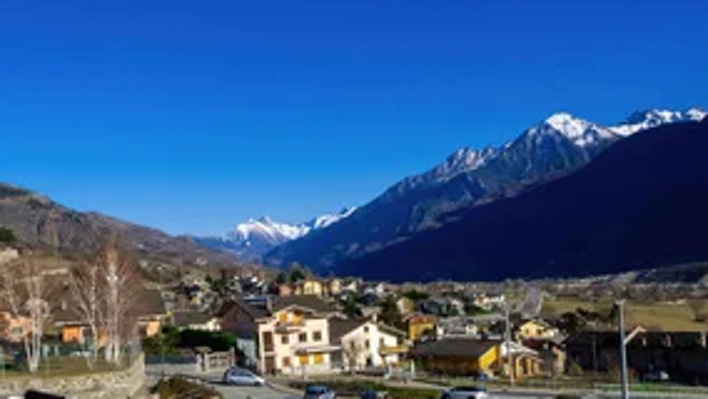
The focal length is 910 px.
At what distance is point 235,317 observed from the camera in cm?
7670

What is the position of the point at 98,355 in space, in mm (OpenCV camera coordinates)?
(-14073, 8584, 48613)

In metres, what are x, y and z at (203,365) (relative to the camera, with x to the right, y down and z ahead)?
(-10.44, 11.52, 62.04)

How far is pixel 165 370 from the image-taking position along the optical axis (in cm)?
5907

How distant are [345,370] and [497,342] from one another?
1242 centimetres

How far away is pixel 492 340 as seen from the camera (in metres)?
76.7

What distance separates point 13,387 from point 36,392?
6644 mm

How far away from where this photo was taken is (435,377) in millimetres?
68103

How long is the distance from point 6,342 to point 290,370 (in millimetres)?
25720

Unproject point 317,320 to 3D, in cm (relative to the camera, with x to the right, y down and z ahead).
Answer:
(-312, 1031, 7748)

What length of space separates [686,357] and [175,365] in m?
46.6

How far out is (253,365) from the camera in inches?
2825

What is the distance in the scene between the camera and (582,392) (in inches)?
2353

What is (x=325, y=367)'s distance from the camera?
7628 cm

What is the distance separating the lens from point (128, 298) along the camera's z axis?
5826 cm

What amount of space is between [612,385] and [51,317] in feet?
137

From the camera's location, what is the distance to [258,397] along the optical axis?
5015 cm
